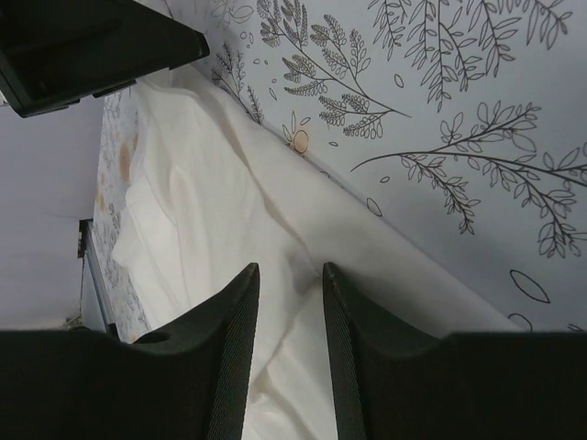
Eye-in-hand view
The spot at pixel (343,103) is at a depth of 14.2 cm.
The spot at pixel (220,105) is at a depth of 20.2 cm.
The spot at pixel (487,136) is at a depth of 10.1 cm.
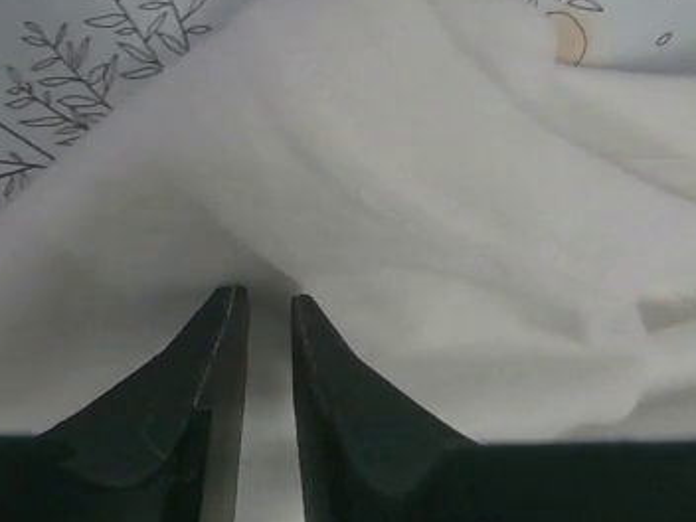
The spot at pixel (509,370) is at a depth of 17.5 cm.
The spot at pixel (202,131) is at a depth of 13.5 cm.
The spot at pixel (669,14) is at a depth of 15.7 cm.
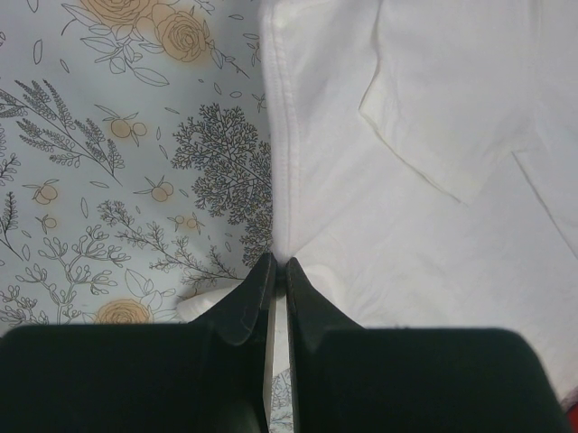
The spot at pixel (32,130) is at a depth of 20.4 cm.
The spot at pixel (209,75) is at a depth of 22.1 cm.
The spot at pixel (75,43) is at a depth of 19.5 cm.
